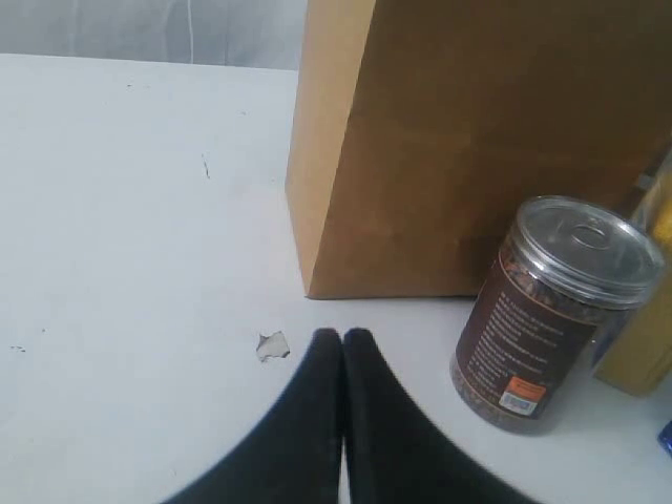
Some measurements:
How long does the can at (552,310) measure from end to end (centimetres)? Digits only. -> 13.8
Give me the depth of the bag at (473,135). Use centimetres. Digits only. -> 29.1
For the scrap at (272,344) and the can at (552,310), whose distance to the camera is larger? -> scrap
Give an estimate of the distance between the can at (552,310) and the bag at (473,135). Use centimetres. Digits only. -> 10.3
